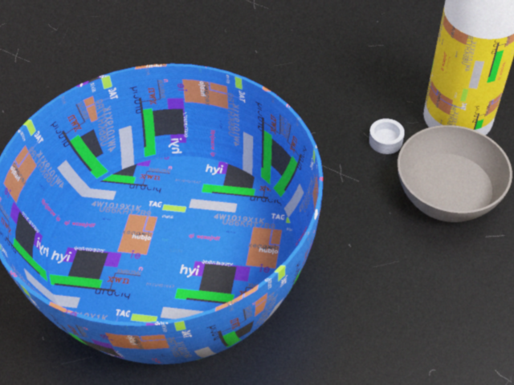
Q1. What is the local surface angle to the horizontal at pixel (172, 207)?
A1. Around 0°.

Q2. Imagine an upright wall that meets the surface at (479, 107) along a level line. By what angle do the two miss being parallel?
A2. Around 0°.

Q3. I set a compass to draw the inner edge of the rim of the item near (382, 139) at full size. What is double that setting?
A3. Around 2 centimetres.

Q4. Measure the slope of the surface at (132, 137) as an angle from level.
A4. Around 74°.

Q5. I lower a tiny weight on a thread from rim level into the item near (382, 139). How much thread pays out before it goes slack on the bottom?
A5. Around 1 centimetre.

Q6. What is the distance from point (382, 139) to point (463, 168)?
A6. Around 8 centimetres.

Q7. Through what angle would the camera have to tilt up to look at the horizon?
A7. Around 52°.

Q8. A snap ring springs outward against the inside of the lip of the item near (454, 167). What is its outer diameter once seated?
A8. Around 9 centimetres.

